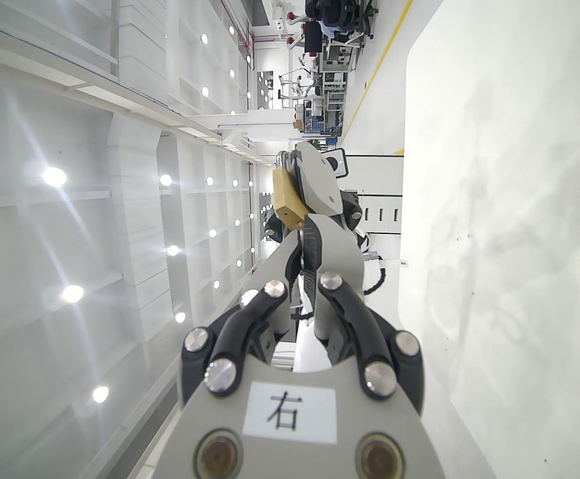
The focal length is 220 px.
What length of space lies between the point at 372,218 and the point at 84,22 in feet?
15.10

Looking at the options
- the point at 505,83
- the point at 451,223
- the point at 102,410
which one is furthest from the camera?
the point at 102,410

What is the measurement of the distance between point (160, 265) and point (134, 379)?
1.90 m

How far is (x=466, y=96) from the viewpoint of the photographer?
0.26 meters

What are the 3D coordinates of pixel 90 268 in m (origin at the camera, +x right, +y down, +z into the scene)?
(-2.830, 0.494, 2.913)

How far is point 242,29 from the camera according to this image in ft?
19.26

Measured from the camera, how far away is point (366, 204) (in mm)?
2031

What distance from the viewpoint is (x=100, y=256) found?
3043mm

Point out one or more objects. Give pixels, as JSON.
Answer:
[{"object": "key", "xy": [300, 233]}]

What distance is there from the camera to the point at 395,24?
2320 mm

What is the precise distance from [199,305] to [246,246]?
2.29 meters

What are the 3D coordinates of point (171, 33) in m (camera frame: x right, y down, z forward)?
(-2.306, -3.898, 3.874)

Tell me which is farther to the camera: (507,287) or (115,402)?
(115,402)

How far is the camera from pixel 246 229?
678.1cm

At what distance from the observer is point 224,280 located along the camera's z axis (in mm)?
5904

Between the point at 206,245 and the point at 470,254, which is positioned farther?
the point at 206,245

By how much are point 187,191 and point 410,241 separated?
4.86 meters

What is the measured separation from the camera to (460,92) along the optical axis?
27.1 cm
